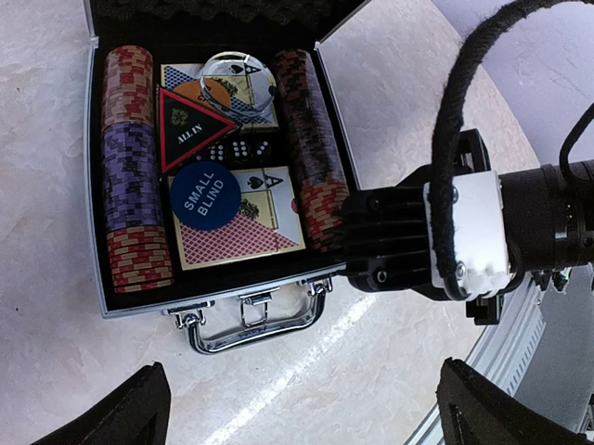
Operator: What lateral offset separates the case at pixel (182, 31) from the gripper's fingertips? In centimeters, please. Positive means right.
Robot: -9.3
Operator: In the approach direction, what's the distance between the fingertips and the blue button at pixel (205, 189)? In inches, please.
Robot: 5.5
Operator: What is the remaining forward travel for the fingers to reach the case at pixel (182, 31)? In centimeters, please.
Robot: 20.5
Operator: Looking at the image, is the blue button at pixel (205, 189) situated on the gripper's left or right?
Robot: left
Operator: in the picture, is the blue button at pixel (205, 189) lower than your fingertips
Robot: no
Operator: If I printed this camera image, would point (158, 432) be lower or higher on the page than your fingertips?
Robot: lower
